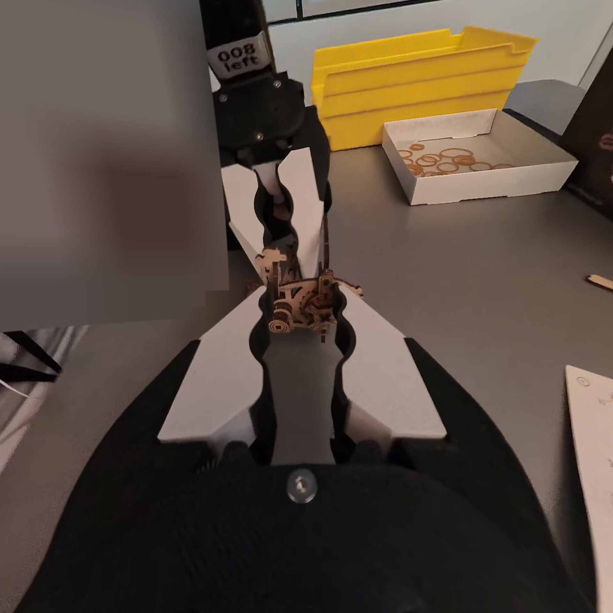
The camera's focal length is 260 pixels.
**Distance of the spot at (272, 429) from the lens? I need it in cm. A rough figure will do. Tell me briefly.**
Close to 17 centimeters.

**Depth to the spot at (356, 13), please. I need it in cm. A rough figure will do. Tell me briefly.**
About 192 centimeters.

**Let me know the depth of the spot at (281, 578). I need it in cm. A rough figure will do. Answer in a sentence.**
Its depth is about 4 centimeters.

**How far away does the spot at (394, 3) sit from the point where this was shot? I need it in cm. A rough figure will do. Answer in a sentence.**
I'd estimate 196 centimeters.

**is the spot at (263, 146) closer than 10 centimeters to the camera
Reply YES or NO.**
NO.

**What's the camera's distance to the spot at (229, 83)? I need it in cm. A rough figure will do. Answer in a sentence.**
Its depth is about 19 centimeters.

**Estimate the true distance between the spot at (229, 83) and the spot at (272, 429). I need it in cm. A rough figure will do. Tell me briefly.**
Best guess: 24 centimeters.

